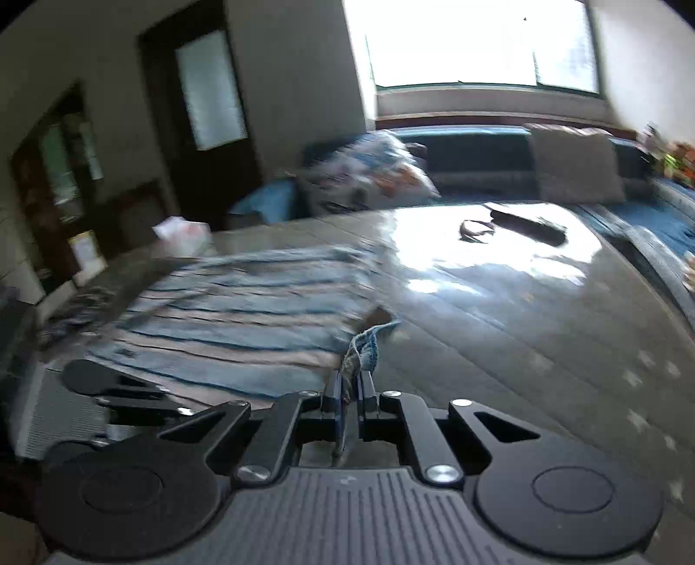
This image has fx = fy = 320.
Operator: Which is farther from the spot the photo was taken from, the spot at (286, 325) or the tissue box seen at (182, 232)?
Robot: The tissue box seen at (182, 232)
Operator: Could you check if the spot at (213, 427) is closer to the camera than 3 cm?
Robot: No
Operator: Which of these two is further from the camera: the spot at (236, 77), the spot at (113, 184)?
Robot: The spot at (113, 184)
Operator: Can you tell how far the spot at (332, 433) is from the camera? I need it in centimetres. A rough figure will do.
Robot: About 9 cm
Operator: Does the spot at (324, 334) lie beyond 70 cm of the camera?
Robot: No
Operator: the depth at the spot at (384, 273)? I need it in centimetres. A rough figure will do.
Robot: About 44 cm
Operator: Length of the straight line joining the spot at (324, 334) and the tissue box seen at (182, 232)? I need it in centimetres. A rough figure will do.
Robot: About 46 cm
